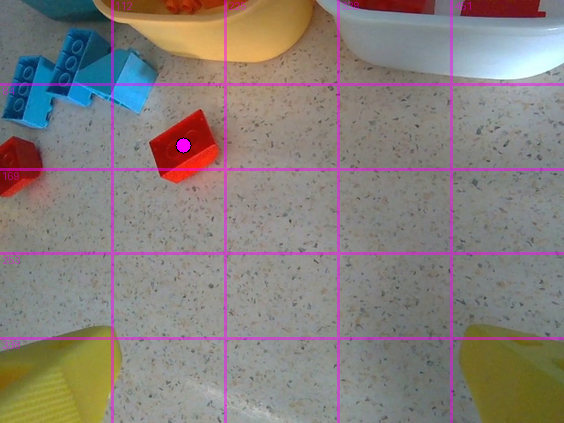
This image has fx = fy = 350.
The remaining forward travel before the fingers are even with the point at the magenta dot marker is seventeen centimetres.
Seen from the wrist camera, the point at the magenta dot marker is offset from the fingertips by seven centimetres left.
